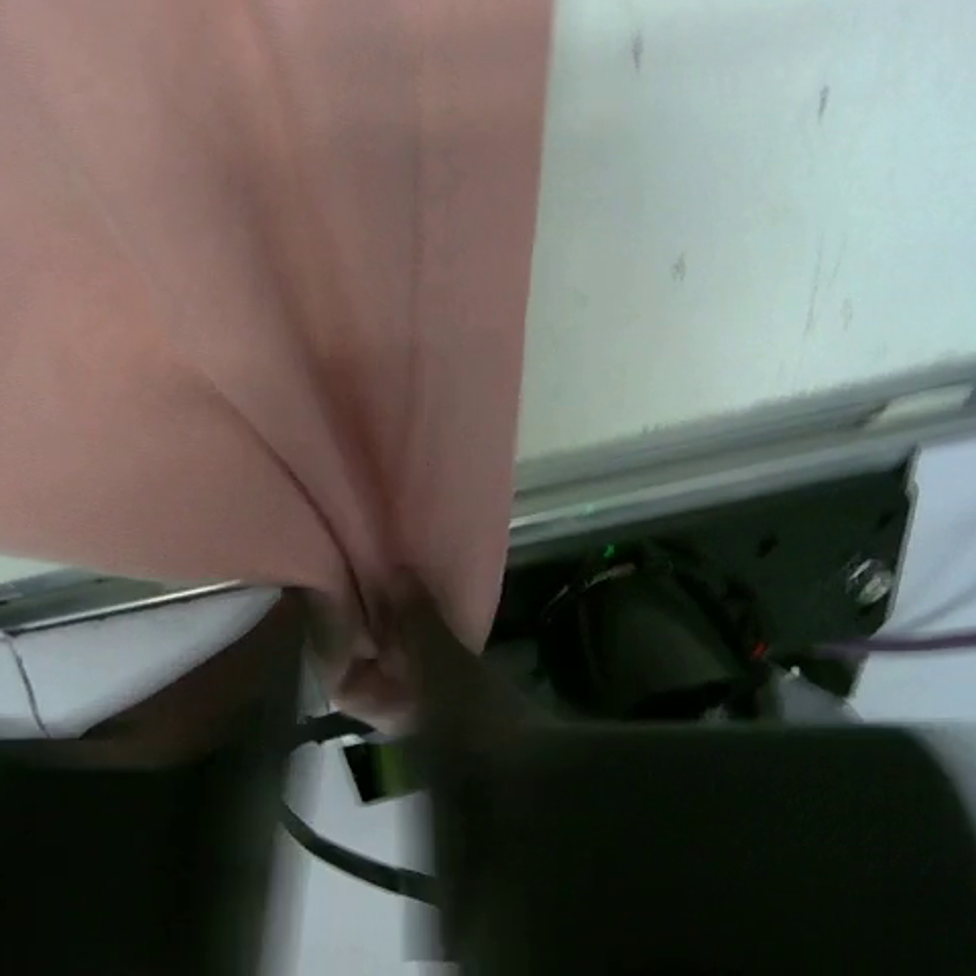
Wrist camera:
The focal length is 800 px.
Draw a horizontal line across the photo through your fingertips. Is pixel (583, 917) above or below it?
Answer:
below
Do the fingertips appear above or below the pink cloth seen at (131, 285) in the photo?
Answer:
below
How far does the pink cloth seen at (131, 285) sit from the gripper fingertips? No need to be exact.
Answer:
4 inches
